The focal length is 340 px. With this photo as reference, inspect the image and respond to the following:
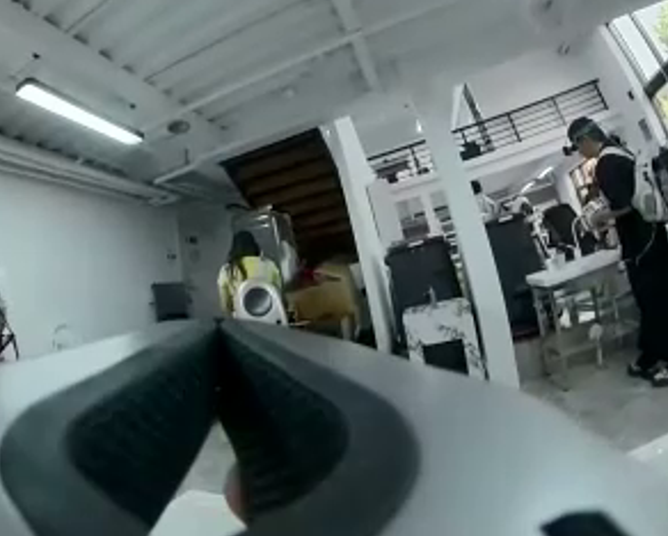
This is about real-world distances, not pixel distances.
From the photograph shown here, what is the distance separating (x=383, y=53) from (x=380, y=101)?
1.610ft

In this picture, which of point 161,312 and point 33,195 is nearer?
point 33,195

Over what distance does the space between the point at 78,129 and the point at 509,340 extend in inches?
166.10

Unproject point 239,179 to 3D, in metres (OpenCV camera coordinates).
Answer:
(-1.161, -1.074, 4.131)

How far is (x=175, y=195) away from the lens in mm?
4160

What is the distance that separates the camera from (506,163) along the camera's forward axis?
783.2cm

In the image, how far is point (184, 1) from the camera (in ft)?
4.961

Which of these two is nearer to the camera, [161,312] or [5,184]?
[5,184]

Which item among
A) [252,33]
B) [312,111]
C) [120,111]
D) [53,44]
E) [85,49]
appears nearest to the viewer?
[53,44]

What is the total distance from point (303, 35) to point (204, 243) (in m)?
3.647

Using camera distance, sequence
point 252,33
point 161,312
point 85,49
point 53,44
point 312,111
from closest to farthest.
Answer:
point 53,44 → point 85,49 → point 252,33 → point 312,111 → point 161,312

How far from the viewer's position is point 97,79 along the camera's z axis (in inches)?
69.74

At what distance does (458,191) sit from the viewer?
9.638ft

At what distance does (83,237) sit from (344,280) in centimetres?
281.2

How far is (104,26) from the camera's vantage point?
1457mm

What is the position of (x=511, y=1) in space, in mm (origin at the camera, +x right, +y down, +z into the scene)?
(1709, -2075, 2409)

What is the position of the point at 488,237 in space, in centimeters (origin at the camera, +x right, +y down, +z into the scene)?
(136.0, -21.7, 314.5)

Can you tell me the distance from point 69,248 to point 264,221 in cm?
214.7

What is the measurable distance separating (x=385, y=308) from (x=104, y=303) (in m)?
2.983

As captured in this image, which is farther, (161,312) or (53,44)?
(161,312)

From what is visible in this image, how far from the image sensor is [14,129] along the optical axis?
2.143 m

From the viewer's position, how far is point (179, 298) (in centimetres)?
446.4

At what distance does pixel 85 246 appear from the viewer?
3.195m
